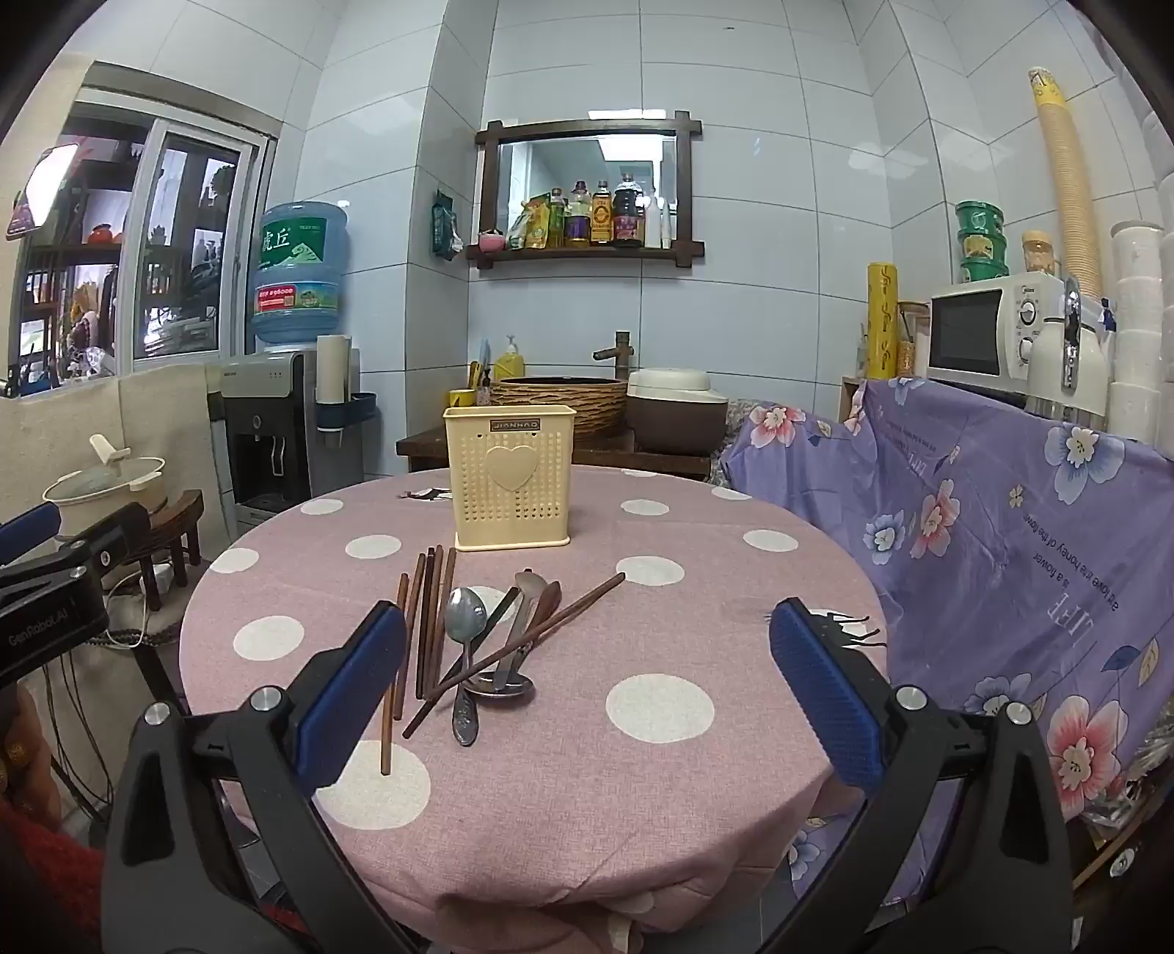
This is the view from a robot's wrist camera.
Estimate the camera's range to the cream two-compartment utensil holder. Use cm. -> 47.8
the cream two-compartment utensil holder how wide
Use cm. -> 13.0
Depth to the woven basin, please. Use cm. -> 108.5
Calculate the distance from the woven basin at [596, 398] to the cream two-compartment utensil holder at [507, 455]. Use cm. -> 63.7
